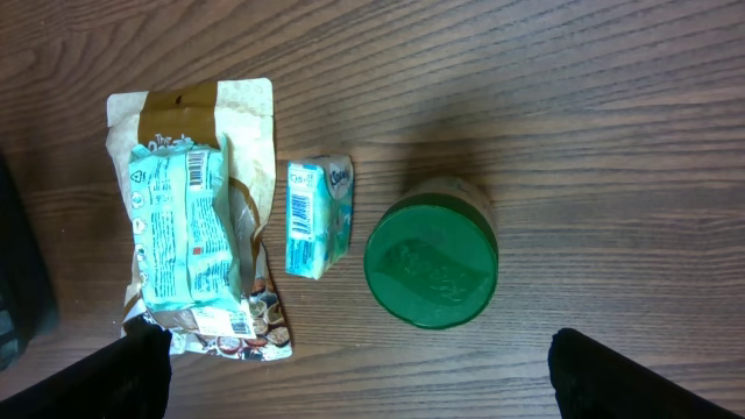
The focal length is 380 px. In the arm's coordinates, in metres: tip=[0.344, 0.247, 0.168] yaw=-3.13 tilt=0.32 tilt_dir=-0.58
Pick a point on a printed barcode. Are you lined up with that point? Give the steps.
Printed barcode: pixel (194, 161)
Going straight down, the gripper lands at: (420, 234)
Error right in the picture ≈ -0.169 m
Error up in the picture ≈ 0.022 m
Picture right, in the arm's axes = (cos(yaw), sin(yaw)) = (cos(-3.13), sin(-3.13)) = (-1.000, -0.012)
Picture up, in the arm's axes = (-sin(yaw), cos(yaw)) = (0.012, -1.000)
Move = error right × picture right + error up × picture up = -0.169 × (-1.000, -0.012) + 0.022 × (0.012, -1.000) = (0.169, -0.020) m
New position = tip + move = (0.344, 0.247) + (0.169, -0.020) = (0.513, 0.227) m
Distance to move = √(0.169² + (-0.020)²) = 0.170 m
Lined up (within 0.02 m)? 0.170 ≥ 0.02, so no
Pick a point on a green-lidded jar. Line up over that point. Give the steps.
Green-lidded jar: pixel (433, 250)
Going straight down, the gripper lands at: (420, 234)
Error right in the picture ≈ 0.007 m
Error up in the picture ≈ -0.007 m
Picture right, in the arm's axes = (cos(yaw), sin(yaw)) = (cos(-3.13), sin(-3.13)) = (-1.000, -0.012)
Picture up, in the arm's axes = (-sin(yaw), cos(yaw)) = (0.012, -1.000)
Move = error right × picture right + error up × picture up = 0.007 × (-1.000, -0.012) + (-0.007) × (0.012, -1.000) = (-0.007, 0.007) m
New position = tip + move = (0.344, 0.247) + (-0.007, 0.007) = (0.337, 0.254) m
Distance to move = √((-0.007)² + 0.007²) = 0.010 m
Lined up before moving (within 0.02 m)? 0.010 < 0.02, so yes
